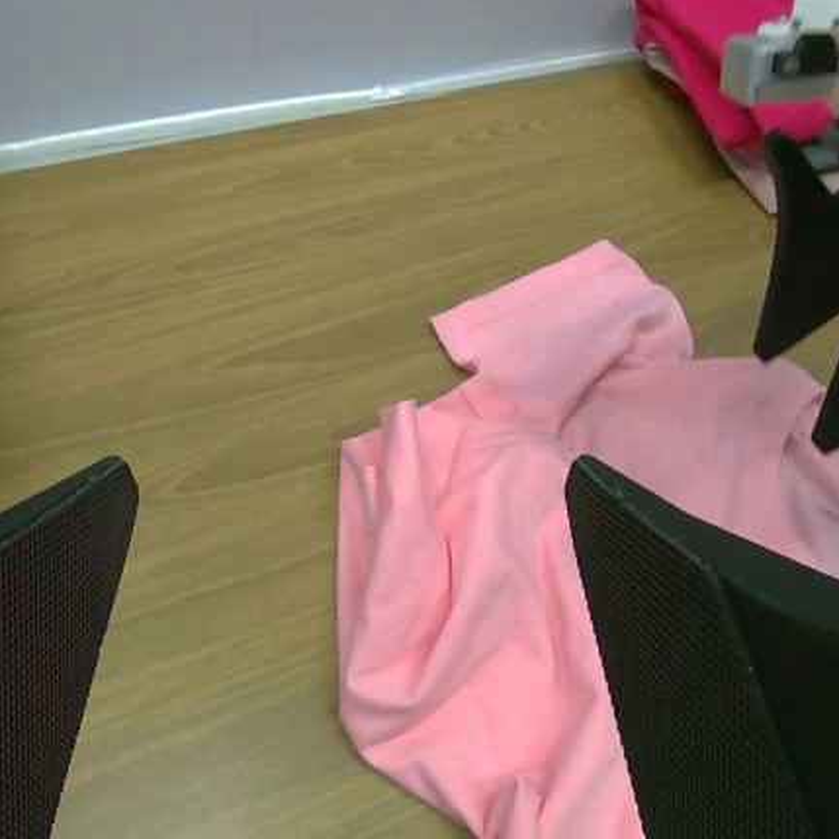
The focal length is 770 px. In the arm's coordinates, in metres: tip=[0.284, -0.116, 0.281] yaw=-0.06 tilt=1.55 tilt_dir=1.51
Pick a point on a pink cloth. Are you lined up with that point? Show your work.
Pink cloth: at (472, 673)
Going straight down, the gripper lands at: (326, 775)
Gap right in the picture ≈ 0.070 m
Gap up in the picture ≈ 0.044 m
Picture right, in the arm's axes = (cos(yaw), sin(yaw)) = (cos(-0.06), sin(-0.06)) = (0.998, -0.060)
Picture up, in the arm's axes = (-sin(yaw), cos(yaw)) = (0.060, 0.998)
Move = gap right · picture right + gap up · picture up = 0.070 · (0.998, -0.060) + 0.044 · (0.060, 0.998) = (0.073, 0.040) m
New position = tip + move = (0.284, -0.116) + (0.073, 0.040) = (0.357, -0.076) m
Length of the move = √(0.073² + 0.040²) = 0.083 m
Lined up (within 0.02 m)? 0.083 ≥ 0.02, so no
